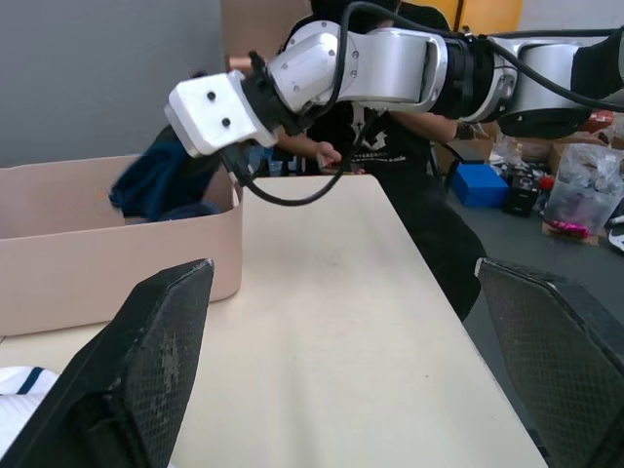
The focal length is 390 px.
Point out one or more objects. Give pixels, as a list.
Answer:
- person [389, 128]

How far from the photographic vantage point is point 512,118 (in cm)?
30.0

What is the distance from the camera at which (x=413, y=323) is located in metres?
0.34

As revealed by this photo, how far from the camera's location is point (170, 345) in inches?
2.79

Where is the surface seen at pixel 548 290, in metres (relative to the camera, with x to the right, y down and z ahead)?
(0.046, 0.011, 0.073)

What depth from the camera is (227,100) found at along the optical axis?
0.26 m

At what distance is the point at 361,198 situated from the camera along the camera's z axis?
0.55m

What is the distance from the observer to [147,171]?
32.6cm

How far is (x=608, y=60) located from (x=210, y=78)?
0.864 ft

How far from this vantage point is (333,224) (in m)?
0.49

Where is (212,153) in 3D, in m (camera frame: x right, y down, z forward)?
(-0.072, -0.057, 0.278)

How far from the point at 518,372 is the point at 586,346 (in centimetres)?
2.3

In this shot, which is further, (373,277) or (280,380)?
(373,277)

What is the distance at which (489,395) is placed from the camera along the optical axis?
27.5cm

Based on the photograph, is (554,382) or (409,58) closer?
(554,382)

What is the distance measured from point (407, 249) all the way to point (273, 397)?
0.24 m

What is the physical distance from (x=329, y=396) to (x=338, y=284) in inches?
5.13

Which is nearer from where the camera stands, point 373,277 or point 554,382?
point 554,382
